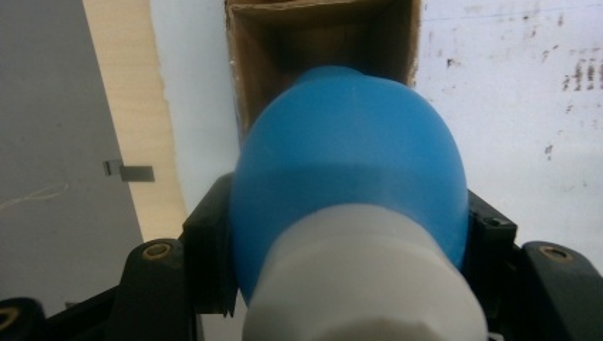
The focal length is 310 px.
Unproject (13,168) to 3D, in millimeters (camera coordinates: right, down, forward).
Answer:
(-1059, -9, 1126)

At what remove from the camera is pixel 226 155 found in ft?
1.194

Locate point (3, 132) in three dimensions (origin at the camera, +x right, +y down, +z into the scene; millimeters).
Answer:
(-1055, -135, 1086)

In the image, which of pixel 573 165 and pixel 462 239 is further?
pixel 573 165

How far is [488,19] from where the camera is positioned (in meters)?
0.295

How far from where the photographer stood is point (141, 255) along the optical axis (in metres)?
0.068

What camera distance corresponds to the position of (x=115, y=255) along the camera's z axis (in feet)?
3.994

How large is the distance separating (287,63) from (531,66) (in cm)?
24.3

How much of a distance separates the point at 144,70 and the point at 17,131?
3.595ft

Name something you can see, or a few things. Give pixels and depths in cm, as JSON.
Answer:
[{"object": "bottle", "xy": [349, 176], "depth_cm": 7.0}, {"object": "carton", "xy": [320, 36], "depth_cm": 31.0}]

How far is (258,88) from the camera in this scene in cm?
21.4

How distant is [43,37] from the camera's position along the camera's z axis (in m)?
0.973

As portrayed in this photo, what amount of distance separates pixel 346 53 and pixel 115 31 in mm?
258

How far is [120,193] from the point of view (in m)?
1.128

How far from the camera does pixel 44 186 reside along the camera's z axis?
1.140 meters

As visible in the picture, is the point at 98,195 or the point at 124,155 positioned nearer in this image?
the point at 124,155

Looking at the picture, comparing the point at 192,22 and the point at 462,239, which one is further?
the point at 192,22

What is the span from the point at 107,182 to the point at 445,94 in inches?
46.31
